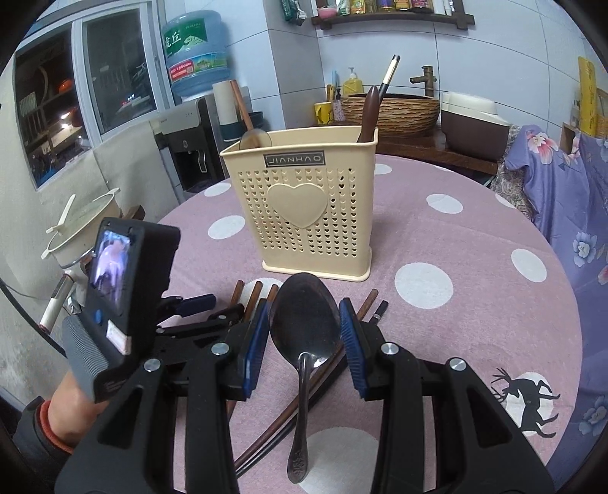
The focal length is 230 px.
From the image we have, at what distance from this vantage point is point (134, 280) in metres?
0.10

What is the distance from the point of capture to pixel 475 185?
39.6cm

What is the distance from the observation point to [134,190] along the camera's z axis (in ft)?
2.67

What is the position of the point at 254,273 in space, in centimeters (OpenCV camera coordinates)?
(-6.4, 3.5, 29.2)

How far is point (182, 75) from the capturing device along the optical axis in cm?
63.1

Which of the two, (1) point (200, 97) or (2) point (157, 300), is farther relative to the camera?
(1) point (200, 97)

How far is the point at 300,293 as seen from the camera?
116 millimetres

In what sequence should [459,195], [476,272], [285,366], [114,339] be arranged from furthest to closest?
[459,195]
[476,272]
[285,366]
[114,339]

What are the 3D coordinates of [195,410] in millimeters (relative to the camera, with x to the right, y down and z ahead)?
(-31, 46, 48)

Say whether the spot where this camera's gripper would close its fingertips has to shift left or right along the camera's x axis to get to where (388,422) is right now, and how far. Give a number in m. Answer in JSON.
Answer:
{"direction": "right", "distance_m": 0.022}

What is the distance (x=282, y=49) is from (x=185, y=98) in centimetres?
45.4

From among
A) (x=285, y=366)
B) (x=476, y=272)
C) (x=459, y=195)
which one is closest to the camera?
(x=285, y=366)

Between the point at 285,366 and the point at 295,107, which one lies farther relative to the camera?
the point at 295,107

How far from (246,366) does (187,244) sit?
1.154ft

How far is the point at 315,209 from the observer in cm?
21.0

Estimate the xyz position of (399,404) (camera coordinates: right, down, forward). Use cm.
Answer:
(2.7, 4.5, 5.1)

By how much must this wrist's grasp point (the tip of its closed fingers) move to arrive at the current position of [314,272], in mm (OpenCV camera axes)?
(10, -5, 142)

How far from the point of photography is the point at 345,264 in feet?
0.82

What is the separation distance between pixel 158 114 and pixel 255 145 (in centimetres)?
94.9

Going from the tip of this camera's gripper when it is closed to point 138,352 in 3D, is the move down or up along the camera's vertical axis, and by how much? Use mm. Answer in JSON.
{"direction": "down", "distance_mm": 24}

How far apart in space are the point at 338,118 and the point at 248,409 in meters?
1.13

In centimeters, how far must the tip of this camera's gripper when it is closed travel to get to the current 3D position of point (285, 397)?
10.1

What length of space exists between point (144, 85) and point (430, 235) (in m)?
1.29

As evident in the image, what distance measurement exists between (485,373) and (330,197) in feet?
0.73

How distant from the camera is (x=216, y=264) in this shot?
31.5 cm

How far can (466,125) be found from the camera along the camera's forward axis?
0.47 meters

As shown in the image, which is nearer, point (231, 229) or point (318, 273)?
point (318, 273)
